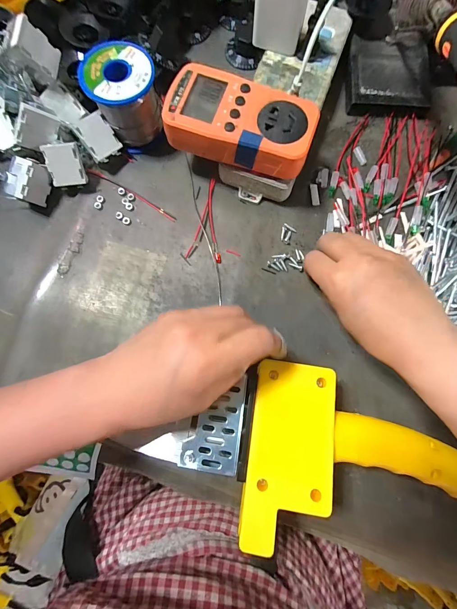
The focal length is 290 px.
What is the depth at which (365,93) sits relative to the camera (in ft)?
1.036

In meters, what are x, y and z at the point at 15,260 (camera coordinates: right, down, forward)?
(-0.205, -0.043, 0.282)

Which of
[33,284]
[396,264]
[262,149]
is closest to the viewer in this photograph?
[396,264]

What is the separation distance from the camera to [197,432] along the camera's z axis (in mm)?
231

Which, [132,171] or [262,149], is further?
[132,171]

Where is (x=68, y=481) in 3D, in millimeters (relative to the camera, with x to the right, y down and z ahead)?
(-256, 283, 467)

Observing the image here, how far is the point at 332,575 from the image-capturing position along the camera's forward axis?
33.2 cm

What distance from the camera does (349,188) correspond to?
11.93 inches

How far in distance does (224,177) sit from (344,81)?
0.191 metres

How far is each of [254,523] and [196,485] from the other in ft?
0.260

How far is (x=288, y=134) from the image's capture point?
0.242 meters

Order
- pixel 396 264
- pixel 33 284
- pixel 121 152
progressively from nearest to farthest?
pixel 396 264 < pixel 33 284 < pixel 121 152

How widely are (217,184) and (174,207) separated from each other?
2.00 inches

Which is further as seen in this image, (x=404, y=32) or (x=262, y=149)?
(x=404, y=32)

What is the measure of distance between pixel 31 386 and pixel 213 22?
0.425m

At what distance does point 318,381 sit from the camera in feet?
0.739

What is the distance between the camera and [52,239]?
285 millimetres

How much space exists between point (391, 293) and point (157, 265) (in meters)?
0.204

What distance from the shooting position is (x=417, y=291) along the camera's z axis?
0.201 meters

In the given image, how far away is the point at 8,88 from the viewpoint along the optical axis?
27.8cm

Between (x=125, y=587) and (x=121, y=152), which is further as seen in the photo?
(x=121, y=152)

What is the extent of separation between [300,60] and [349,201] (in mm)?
153

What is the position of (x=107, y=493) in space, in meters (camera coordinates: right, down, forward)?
(-0.146, 0.229, 0.354)
